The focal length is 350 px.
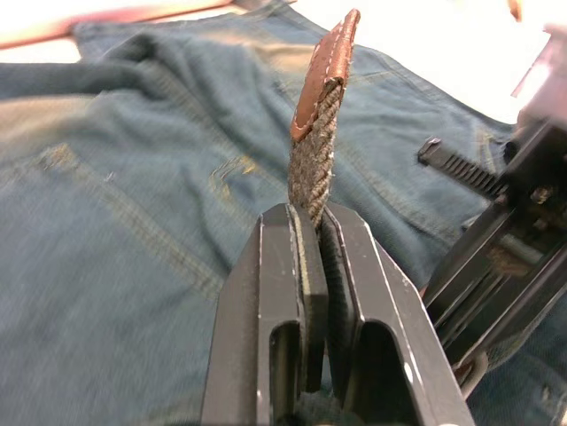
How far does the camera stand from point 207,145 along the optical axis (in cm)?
26.1

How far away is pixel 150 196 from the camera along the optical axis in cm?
21.2

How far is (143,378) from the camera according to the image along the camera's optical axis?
5.38 inches

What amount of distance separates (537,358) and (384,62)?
0.353 m

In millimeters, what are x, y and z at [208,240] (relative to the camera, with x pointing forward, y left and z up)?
(194, 40, -15)

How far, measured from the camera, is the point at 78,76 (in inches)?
11.41

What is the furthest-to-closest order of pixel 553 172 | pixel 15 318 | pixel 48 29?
1. pixel 48 29
2. pixel 15 318
3. pixel 553 172

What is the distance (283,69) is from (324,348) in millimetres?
334

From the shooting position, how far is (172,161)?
0.240 meters

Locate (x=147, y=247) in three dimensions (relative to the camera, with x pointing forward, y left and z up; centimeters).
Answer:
(18.5, 7.1, -1.8)

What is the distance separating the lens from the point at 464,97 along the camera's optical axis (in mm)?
391

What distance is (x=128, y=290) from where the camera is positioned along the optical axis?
0.544 feet

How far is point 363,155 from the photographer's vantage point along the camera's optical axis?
10.95 inches

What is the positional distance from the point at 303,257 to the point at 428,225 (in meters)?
0.180

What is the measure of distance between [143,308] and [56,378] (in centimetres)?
4.0

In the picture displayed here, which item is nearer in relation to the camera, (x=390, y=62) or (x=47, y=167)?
(x=47, y=167)

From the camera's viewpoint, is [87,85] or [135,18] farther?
[135,18]

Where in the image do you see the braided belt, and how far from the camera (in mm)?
[312,155], 89 mm
